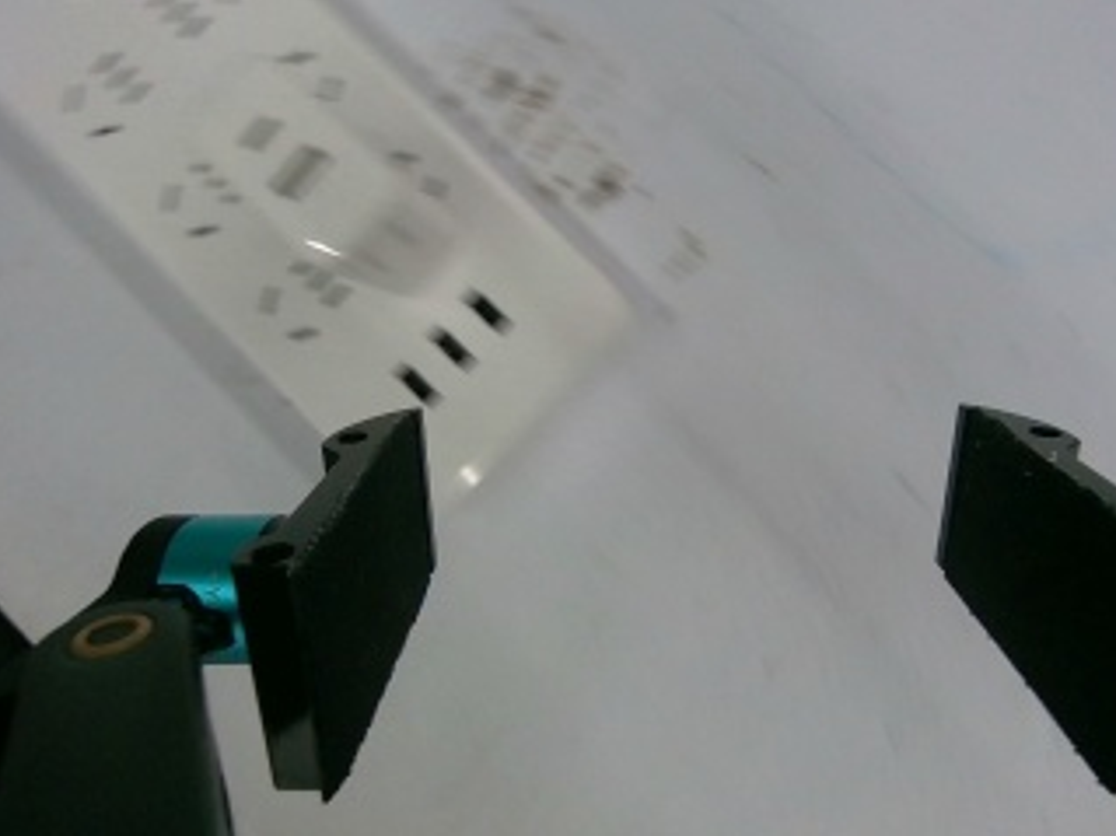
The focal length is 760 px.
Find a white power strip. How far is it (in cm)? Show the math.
Location: (390, 281)
Endpoints: (167, 279), (388, 59)
Apparent size = sqrt((388 - 167)^2 + (279 - 59)^2) = 312 px
True size ≈ 8.7 cm
Depth = focal length * true size / apparent size = 760 * 8.7 / 312 = 21.2 cm
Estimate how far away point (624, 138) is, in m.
0.230
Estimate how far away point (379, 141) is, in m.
0.208
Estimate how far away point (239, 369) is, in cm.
24.1
